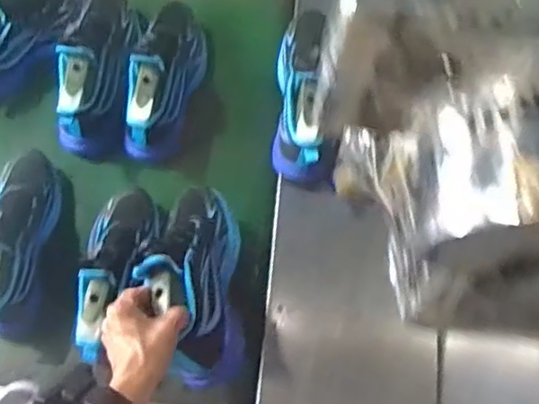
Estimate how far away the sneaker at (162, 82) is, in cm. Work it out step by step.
Edge pixels: (191, 8), (130, 158)
True size across the line of sight ≈ 24.7 cm
Apparent size = √((191 − 130)² + (158 − 8)²) = 162 px
Focal length ≈ 620 px
Depth = focal length × true size ÷ apparent size = 620 × 24.7 ÷ 162 = 94.5 cm
